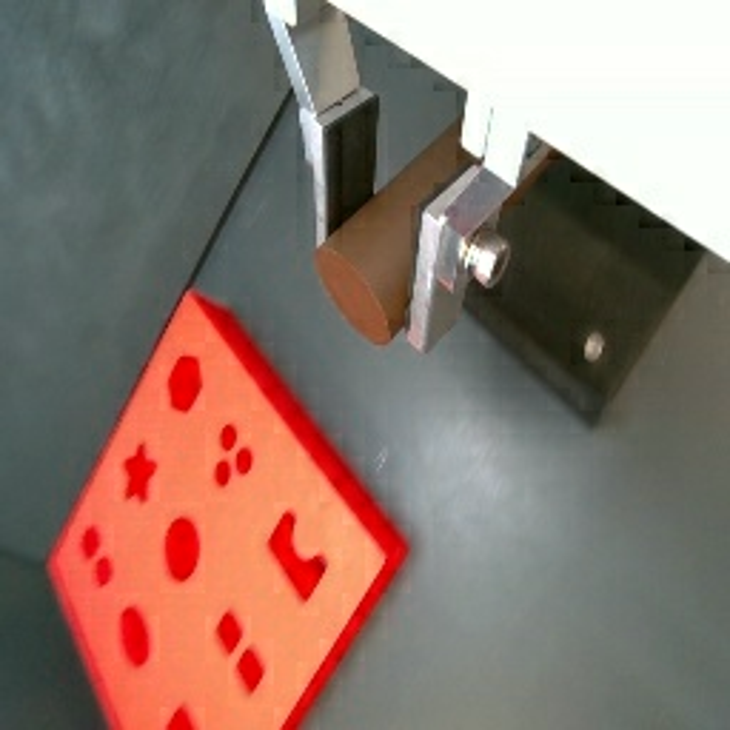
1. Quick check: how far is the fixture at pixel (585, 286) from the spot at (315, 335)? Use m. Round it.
It comes to 0.20 m.
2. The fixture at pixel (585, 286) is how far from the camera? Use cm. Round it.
Roughly 28 cm.
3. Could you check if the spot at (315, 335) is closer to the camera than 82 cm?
Yes.
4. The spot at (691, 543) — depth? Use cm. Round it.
The camera is 25 cm from the spot at (691, 543).
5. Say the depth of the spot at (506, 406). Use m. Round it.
The camera is 0.30 m from the spot at (506, 406).
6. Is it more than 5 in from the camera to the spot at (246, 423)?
Yes.
